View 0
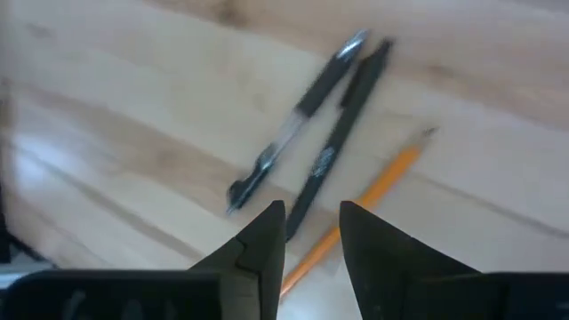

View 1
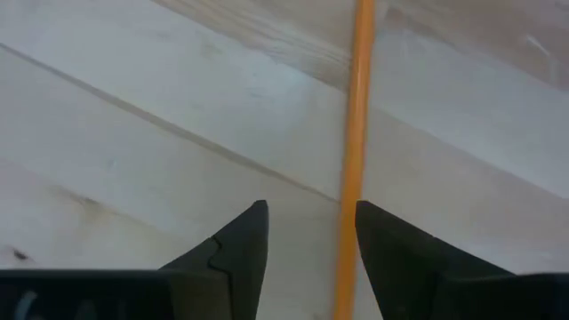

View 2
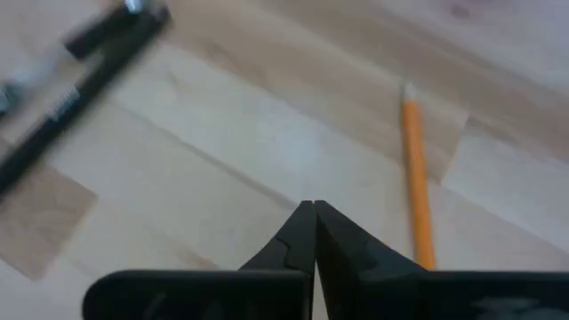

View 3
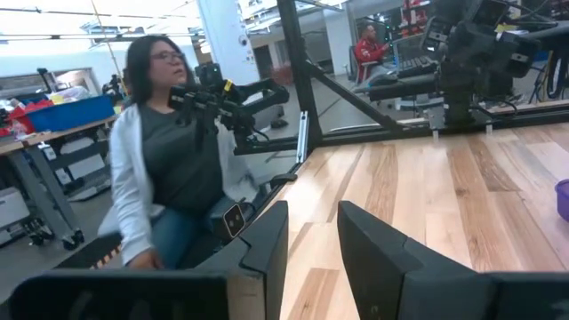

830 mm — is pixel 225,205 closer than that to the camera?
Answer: yes
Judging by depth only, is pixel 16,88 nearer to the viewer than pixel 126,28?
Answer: yes
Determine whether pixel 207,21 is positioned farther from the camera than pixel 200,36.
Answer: no
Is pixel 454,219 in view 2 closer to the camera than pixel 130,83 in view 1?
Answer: no
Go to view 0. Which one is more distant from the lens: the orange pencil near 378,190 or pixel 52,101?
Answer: pixel 52,101
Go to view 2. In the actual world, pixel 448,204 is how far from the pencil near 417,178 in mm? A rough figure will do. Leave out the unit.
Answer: 21
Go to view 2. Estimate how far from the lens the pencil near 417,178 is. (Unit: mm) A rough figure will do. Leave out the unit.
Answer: 145
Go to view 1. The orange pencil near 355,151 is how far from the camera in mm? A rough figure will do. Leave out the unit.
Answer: 125
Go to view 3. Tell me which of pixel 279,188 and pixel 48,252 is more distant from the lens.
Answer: pixel 48,252
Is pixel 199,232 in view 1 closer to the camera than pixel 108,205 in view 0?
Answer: yes
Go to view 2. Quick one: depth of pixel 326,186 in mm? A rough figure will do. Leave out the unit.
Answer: 146
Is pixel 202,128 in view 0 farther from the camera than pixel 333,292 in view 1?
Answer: yes
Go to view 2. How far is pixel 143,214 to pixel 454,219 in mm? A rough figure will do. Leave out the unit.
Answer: 154
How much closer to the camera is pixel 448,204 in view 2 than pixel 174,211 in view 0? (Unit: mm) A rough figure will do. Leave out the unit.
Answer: 99
